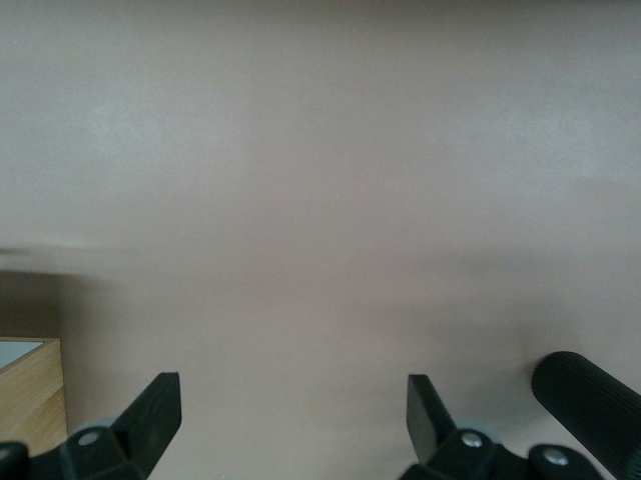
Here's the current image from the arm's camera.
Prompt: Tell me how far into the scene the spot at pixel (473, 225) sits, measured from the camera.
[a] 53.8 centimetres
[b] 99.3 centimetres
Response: a

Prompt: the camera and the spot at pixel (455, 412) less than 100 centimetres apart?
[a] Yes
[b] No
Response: a

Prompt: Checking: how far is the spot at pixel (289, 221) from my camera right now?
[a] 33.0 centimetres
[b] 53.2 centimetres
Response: b

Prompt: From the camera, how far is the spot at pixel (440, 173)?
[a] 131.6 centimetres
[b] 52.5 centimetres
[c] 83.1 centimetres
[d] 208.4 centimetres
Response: b

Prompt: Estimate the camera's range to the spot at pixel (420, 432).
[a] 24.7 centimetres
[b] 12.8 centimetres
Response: b

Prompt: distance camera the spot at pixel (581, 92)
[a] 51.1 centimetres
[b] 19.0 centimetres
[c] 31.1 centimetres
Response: a

